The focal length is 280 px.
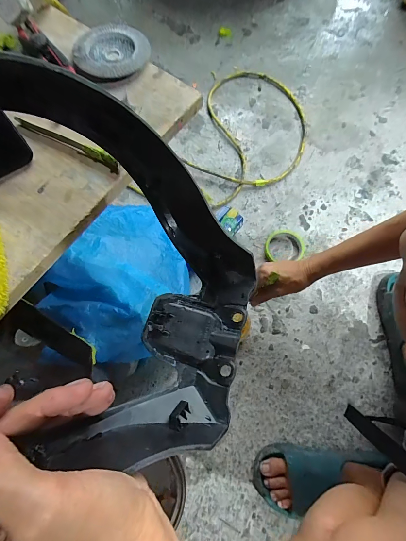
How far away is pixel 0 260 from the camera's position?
25.0 centimetres

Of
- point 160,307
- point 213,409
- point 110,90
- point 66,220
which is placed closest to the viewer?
point 213,409

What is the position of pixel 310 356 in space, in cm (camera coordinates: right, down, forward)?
(23.3, 18.8, 61.3)

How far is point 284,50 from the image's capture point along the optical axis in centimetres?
85.9

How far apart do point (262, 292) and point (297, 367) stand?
0.218 meters

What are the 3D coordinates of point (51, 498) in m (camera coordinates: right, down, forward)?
(-0.061, 0.091, 0.112)

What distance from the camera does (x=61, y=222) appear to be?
0.294 meters

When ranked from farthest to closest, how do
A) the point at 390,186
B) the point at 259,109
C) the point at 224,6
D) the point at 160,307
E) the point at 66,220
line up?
the point at 224,6 > the point at 259,109 > the point at 390,186 > the point at 66,220 > the point at 160,307

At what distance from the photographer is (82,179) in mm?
309

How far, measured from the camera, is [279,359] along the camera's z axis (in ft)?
2.011

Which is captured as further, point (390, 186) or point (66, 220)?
point (390, 186)

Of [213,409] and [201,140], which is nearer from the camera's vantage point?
[213,409]

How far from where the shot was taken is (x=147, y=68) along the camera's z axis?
35.2cm

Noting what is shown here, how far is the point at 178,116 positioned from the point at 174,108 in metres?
0.011

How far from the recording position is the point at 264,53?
0.862 meters

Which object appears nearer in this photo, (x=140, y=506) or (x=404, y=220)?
(x=140, y=506)

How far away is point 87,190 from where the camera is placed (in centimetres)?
30.6

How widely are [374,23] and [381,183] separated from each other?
58.0cm

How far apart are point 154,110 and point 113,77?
0.210ft

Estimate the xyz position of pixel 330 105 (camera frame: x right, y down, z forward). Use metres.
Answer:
(0.359, -0.465, 0.792)

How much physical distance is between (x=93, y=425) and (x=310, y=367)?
20.96 inches

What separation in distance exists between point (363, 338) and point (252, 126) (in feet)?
2.030

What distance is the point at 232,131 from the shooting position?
2.597 ft
